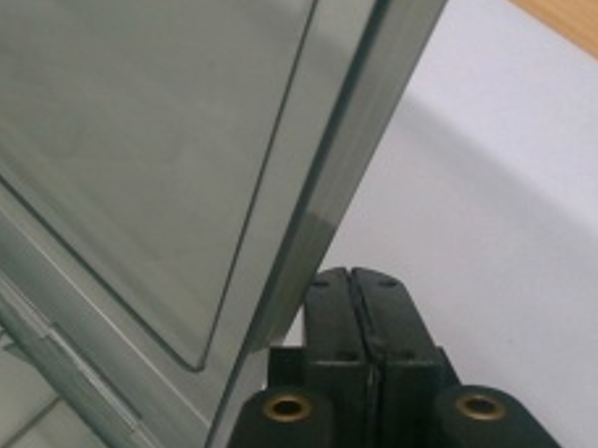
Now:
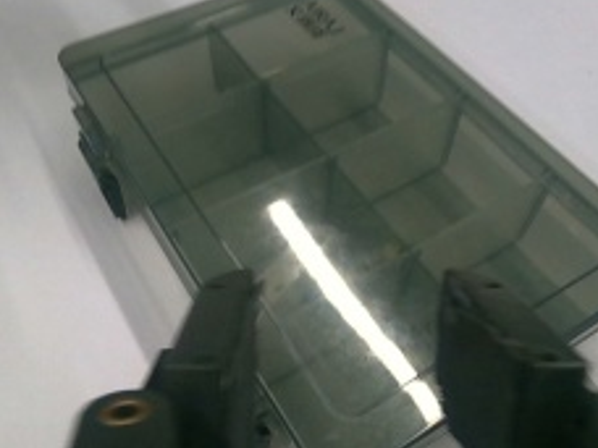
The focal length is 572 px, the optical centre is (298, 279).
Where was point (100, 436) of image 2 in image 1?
on the gripper
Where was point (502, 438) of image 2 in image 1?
on the gripper
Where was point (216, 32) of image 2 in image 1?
out of view
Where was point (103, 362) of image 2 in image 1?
out of view
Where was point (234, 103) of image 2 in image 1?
out of view
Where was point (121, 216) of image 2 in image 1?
out of view
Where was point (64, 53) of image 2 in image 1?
out of view
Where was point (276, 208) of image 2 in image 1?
out of view
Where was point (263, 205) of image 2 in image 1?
out of view
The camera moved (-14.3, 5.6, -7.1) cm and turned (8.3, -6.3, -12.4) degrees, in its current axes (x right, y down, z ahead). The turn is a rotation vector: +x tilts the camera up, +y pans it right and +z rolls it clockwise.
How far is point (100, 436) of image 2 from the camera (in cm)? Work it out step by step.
Match in image 1: it moves with the camera, so can't triangulate
Depth ≈ 6.7 cm
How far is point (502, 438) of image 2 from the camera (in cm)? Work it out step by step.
Match in image 1: it moves with the camera, so can't triangulate
Depth ≈ 7.9 cm
